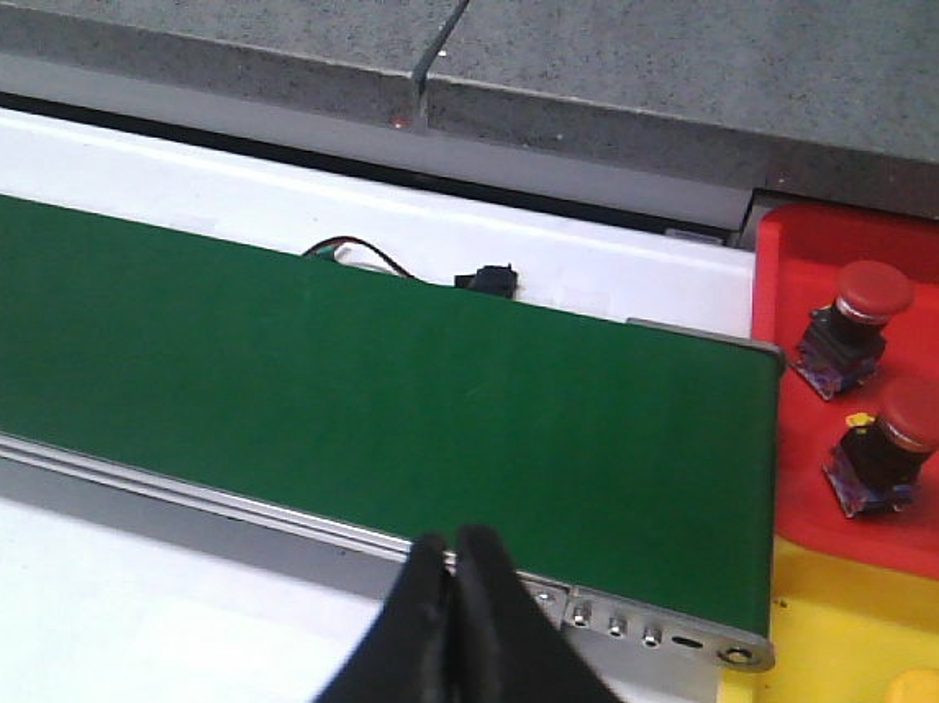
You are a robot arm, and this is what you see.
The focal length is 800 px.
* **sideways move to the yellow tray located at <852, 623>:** Right 7 inches
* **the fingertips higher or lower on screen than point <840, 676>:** Higher
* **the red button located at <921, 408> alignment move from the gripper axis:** Right 8 inches / down 3 inches
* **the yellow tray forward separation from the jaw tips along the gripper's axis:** 9 inches
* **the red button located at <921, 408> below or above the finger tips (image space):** Above
